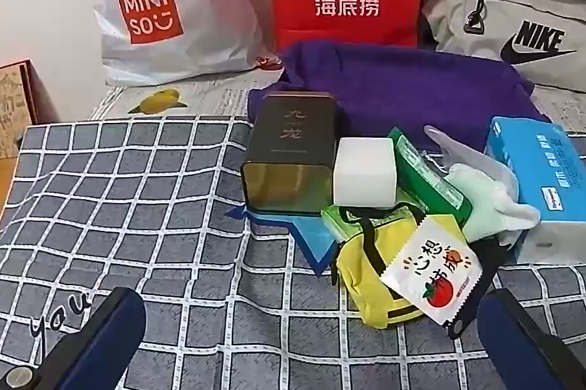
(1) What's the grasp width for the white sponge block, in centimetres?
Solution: About 4.9 cm
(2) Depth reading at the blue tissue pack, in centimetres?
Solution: About 30.5 cm
